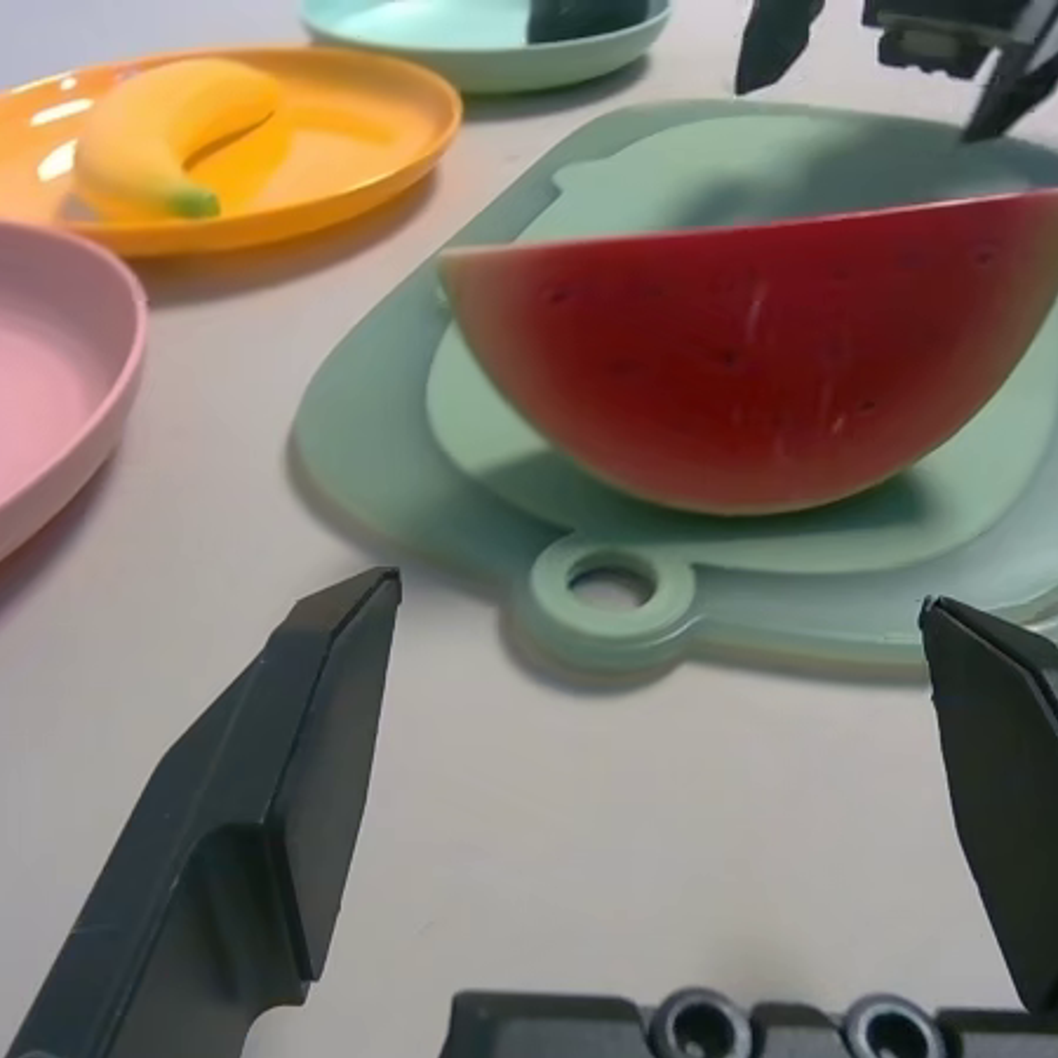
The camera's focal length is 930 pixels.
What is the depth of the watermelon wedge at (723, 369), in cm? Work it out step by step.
Physical size ~ 11.1 cm
Edges: (503, 392), (1032, 338)
Apparent size = sqrt((1032 - 503)**2 + (392 - 338)**2) = 532 px
Distance from the camera = focal length * physical size / apparent size = 930 * 11.1 / 532 = 19.4 cm
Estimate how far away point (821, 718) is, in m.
0.178
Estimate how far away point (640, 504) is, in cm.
21.5
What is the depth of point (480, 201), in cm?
36.1
